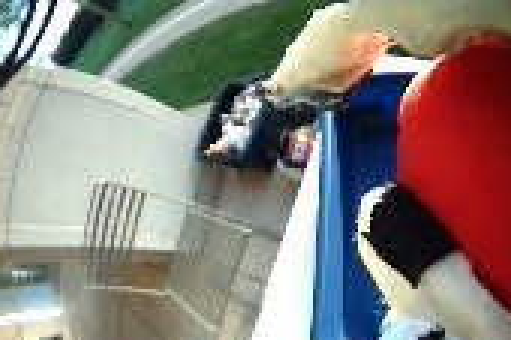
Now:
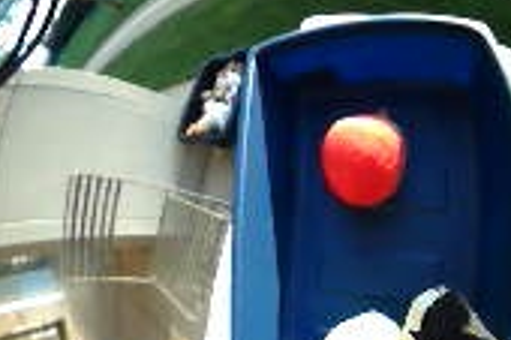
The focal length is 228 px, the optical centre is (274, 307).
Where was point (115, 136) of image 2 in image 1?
[138, 151]
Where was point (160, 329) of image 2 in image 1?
out of view
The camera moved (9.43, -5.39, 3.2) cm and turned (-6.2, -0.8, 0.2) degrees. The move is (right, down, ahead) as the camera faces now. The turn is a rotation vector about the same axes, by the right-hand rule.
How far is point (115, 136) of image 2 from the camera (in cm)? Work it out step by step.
In image 1: (138, 151)
Lens distortion: too large to triangulate
Depth ≈ 79.1 cm
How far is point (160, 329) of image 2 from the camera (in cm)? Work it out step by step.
In image 1: out of view, so can't triangulate
Depth ≈ 197.6 cm
